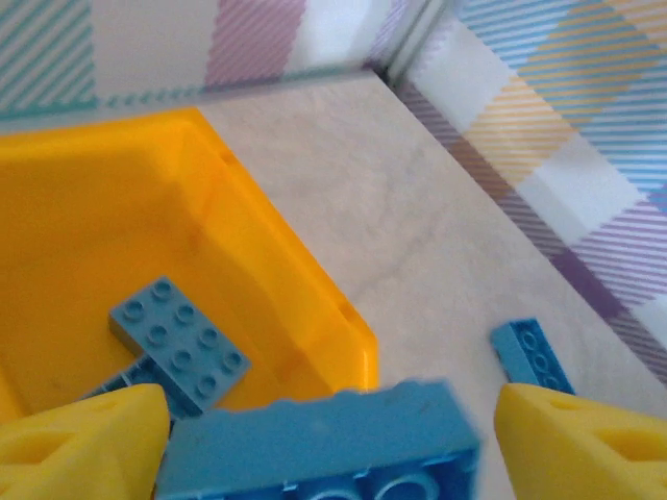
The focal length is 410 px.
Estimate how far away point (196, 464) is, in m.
0.077
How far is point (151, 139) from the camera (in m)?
0.182
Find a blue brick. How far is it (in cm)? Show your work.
Position in the image: (526, 356)
Opposite edges: (507, 375), (553, 351)
Span in the image = √((553 − 507)² + (375 − 351)²) = 52 px
Physical span ≈ 3.8 cm
Depth = focal length × physical span ÷ span in the image = 410 × 3.8 ÷ 52 = 30.0 cm
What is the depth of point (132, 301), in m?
0.188
